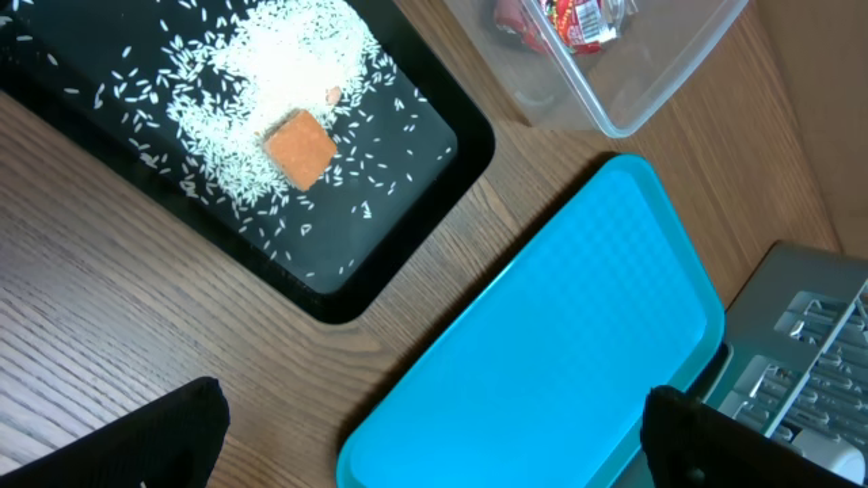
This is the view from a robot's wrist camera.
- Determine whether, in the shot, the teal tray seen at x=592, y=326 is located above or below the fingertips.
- above
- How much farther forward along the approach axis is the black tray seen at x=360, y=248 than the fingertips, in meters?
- ~0.231 metres
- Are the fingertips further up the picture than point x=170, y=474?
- yes
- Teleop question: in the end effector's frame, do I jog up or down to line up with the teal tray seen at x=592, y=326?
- down
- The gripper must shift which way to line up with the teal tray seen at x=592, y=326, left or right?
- right
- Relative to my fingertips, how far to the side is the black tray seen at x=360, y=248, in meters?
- left 0.058 metres
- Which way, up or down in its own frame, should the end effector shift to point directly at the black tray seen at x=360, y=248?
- down
